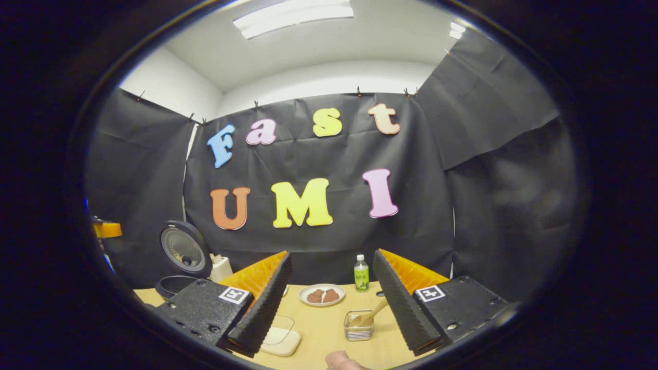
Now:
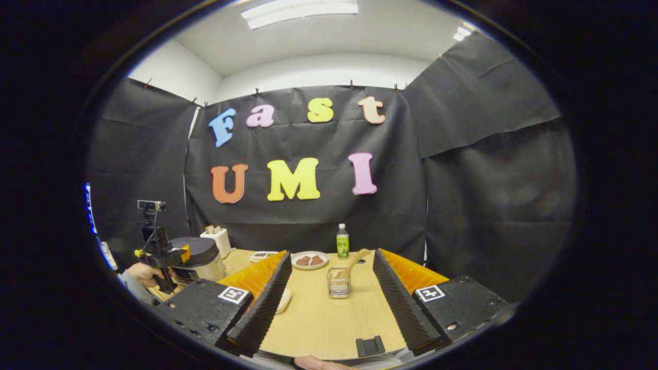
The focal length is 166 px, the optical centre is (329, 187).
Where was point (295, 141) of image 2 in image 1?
[301, 159]
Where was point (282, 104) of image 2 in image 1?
[285, 118]
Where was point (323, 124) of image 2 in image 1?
[331, 138]
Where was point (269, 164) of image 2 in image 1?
[273, 187]
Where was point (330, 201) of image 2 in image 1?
[345, 227]
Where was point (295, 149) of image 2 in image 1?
[302, 168]
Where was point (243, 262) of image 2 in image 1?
hidden
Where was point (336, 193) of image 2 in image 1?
[352, 217]
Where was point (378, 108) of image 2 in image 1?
[391, 116]
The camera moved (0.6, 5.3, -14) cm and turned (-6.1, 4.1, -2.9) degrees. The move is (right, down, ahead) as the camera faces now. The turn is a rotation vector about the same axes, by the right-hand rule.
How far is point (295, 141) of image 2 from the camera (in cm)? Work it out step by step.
In image 1: (301, 159)
Lens distortion: too large to triangulate
Depth by eye ≈ 110.0 cm
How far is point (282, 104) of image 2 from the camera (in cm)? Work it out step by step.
In image 1: (285, 118)
Lens distortion: too large to triangulate
Depth by eye ≈ 112.2 cm
